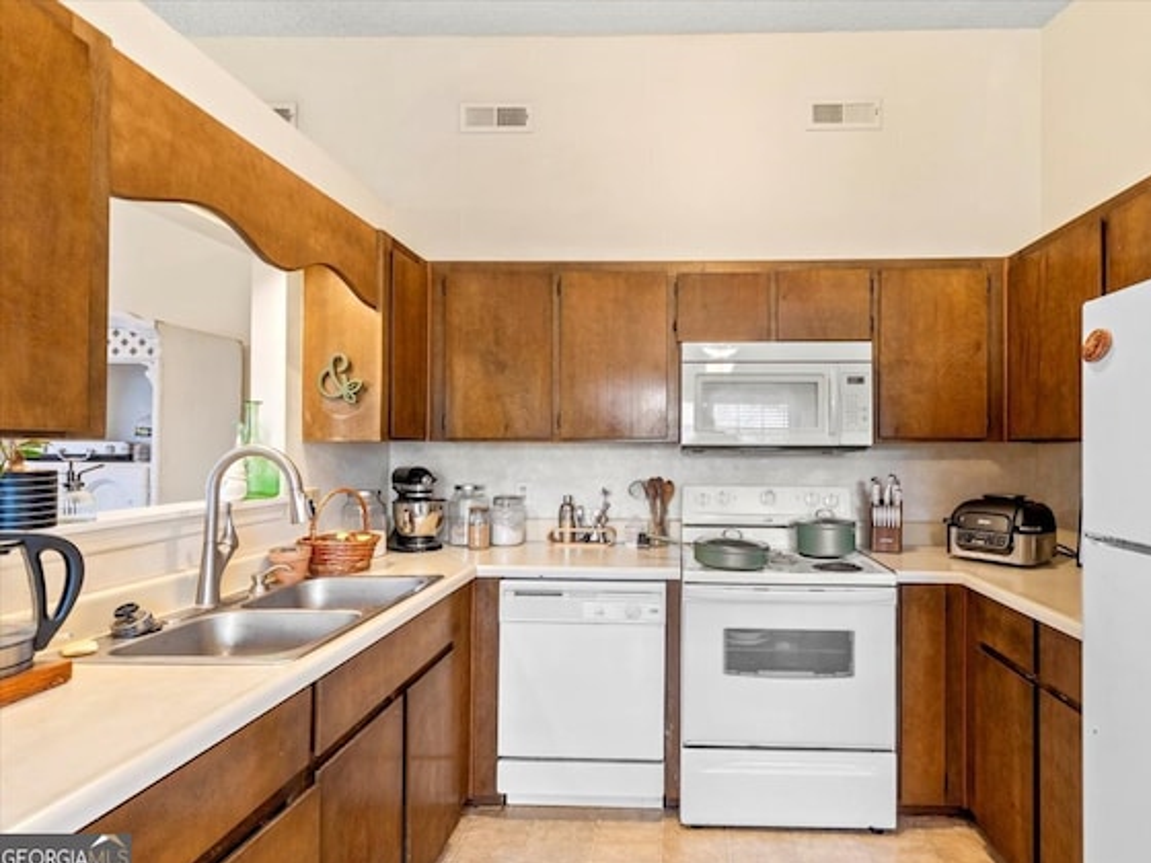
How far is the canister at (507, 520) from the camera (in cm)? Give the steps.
Endpoints: (508, 493), (508, 546)
Physical size ~ 23.8 cm
Apparent size = 546 - 493 = 53 px
Focal length ~ 620 px
Distance = focal length * physical size / apparent size = 620 * 23.8 / 53 = 278.4 cm
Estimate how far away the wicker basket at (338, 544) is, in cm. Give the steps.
Endpoints: (338, 488), (338, 575)
Physical size ~ 30.2 cm
Apparent size = 575 - 488 = 87 px
Distance = focal length * physical size / apparent size = 620 * 30.2 / 87 = 215.2 cm
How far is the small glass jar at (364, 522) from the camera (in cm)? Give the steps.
Endpoints: (374, 490), (374, 557)
Physical size ~ 28.8 cm
Apparent size = 557 - 490 = 67 px
Distance = focal length * physical size / apparent size = 620 * 28.8 / 67 = 266.5 cm
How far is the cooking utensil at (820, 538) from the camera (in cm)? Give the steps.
Endpoints: (793, 538), (856, 538)
Physical size ~ 26.4 cm
Apparent size = 856 - 793 = 63 px
Distance = focal length * physical size / apparent size = 620 * 26.4 / 63 = 259.8 cm
